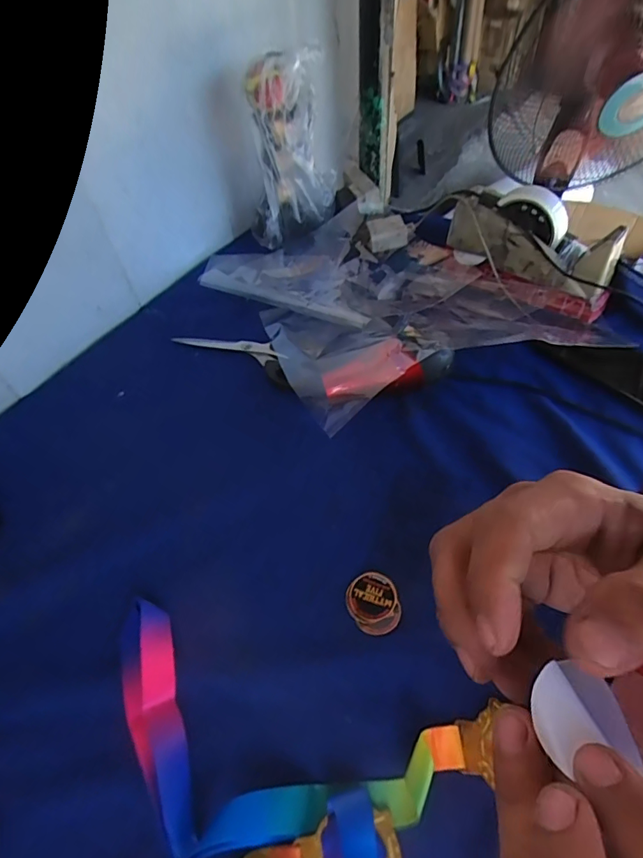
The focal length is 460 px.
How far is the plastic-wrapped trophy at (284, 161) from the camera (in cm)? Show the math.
Endpoints: (284, 51), (296, 236)
True span ≈ 26.8 cm
Span in the image = sqrt((296 - 284)^2 + (236 - 51)^2) = 185 px
Depth = focal length * true span / span in the image = 460 * 26.8 / 185 = 66.6 cm
